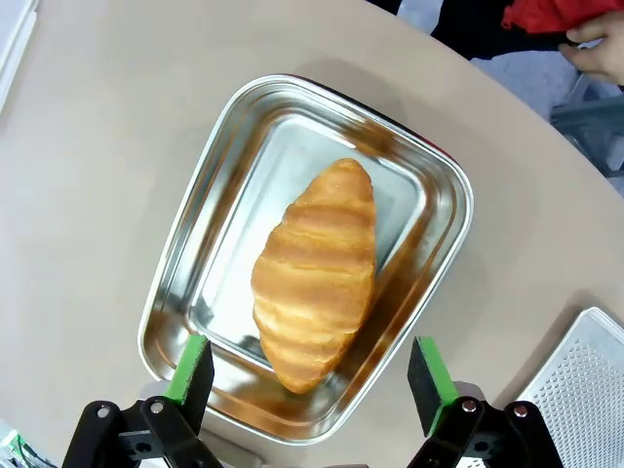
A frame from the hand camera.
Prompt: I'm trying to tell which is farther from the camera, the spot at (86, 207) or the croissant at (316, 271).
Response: spot at (86, 207)

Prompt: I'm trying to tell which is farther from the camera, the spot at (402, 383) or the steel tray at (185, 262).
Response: spot at (402, 383)

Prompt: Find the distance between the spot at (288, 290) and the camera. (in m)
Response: 0.178

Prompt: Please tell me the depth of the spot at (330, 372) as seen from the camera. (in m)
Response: 0.223

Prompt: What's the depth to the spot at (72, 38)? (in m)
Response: 0.195

